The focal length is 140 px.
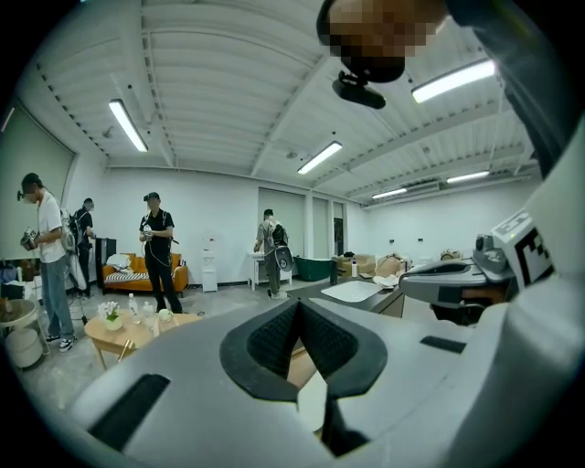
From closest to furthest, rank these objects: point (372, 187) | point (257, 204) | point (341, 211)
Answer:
point (257, 204) < point (372, 187) < point (341, 211)

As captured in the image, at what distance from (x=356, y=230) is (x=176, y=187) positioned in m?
5.616

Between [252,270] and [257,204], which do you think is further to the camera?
[257,204]

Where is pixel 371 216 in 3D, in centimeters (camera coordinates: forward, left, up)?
(492.0, -291.7, 58.9)

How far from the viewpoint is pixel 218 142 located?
79.96 inches

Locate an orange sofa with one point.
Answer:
(138, 268)

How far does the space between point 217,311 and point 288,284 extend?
1679mm

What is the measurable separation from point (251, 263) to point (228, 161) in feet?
7.599

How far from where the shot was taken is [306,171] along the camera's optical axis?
2635 millimetres

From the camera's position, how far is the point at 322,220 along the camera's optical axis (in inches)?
176.56

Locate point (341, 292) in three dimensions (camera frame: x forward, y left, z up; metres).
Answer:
(0.791, -0.282, -0.381)

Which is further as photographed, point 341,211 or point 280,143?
point 341,211

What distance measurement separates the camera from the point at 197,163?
247.2 centimetres

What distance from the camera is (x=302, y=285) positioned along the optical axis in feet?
9.897

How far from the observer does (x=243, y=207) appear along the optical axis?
3.149m

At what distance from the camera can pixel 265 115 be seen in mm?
1585

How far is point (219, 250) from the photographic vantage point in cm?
280.9

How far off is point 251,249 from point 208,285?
1.228 metres
